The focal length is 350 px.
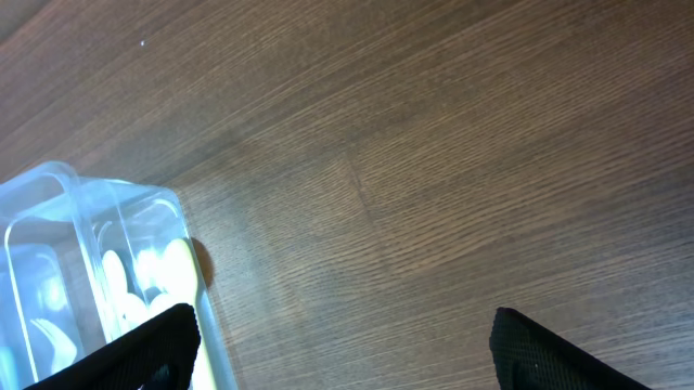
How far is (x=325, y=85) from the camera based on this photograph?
269mm

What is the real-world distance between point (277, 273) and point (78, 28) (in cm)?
31.8

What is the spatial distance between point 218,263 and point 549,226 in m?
0.249

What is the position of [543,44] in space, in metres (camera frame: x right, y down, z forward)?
(0.130, -0.097, 0.226)

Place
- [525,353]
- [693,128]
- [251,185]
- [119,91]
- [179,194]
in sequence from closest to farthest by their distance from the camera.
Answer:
1. [525,353]
2. [693,128]
3. [251,185]
4. [179,194]
5. [119,91]

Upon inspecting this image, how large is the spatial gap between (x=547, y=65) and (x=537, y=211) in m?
0.095

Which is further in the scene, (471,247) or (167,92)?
(167,92)

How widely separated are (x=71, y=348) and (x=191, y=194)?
204mm

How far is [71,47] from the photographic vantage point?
0.350m

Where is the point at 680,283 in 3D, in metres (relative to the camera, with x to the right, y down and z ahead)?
(0.196, 0.052, 0.203)

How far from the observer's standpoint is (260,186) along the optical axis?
0.930ft

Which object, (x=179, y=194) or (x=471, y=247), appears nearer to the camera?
(x=471, y=247)

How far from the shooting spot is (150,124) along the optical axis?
0.318m

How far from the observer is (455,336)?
0.238 m

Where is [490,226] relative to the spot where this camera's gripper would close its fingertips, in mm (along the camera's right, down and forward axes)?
(98, -13, 139)

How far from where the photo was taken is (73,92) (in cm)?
34.8

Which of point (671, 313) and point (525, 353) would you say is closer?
point (525, 353)

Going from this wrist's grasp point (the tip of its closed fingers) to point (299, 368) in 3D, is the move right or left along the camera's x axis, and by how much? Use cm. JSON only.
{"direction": "left", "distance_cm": 3.4}

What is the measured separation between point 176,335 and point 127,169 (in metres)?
0.297

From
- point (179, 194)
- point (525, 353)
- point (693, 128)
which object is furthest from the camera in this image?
point (179, 194)

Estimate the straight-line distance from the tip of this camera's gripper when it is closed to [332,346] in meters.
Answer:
0.187

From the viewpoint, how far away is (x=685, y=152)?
0.668 ft

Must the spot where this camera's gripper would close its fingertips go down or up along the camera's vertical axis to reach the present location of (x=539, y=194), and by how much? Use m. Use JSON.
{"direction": "up", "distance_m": 0.034}

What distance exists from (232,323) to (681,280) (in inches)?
12.02

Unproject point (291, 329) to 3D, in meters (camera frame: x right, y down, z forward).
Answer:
(-0.041, 0.106, 0.273)

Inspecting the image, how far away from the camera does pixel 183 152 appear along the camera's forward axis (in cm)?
30.6

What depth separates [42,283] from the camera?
35.2 cm
